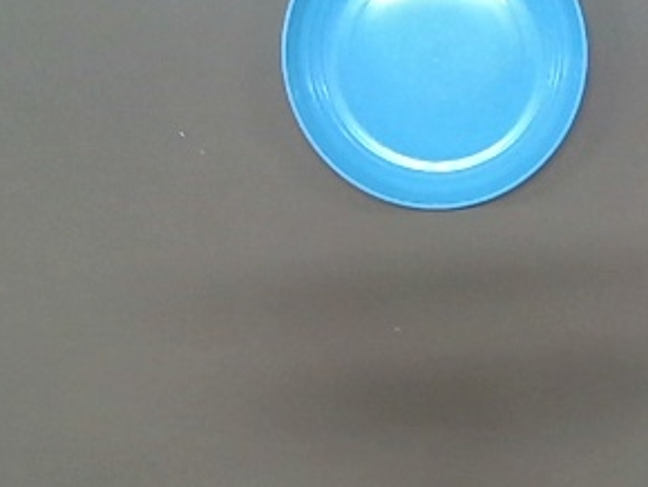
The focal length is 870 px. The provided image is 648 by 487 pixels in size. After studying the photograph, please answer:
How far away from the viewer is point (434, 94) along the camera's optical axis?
0.577 meters

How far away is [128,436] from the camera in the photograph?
0.681 m

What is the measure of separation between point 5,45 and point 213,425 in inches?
11.99

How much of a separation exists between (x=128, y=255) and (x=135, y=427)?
13.3cm

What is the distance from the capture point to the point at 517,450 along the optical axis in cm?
63.0

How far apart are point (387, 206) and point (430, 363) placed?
0.119 metres

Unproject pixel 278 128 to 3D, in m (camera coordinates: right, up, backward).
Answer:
(-0.029, 0.079, -0.607)

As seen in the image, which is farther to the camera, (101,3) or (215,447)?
(215,447)

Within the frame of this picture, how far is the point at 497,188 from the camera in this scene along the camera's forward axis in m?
0.569

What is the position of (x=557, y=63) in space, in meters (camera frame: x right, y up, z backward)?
(0.153, 0.118, -0.551)

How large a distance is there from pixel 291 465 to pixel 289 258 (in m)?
0.161

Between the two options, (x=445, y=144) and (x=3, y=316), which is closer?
(x=445, y=144)

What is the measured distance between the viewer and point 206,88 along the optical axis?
61.0cm

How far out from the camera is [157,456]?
0.681 meters

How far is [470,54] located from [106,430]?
38.8 cm

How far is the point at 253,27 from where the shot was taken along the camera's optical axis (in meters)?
0.595

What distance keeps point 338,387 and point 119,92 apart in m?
0.258

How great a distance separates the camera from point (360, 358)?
25.01 inches

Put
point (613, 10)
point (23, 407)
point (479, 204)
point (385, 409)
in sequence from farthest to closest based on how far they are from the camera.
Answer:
point (23, 407) → point (385, 409) → point (479, 204) → point (613, 10)

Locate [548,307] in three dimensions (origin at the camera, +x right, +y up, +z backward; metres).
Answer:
(0.160, -0.045, -0.601)

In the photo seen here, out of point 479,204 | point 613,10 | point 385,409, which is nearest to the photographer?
point 613,10

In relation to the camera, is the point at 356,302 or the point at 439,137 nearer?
the point at 439,137

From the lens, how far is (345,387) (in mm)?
642
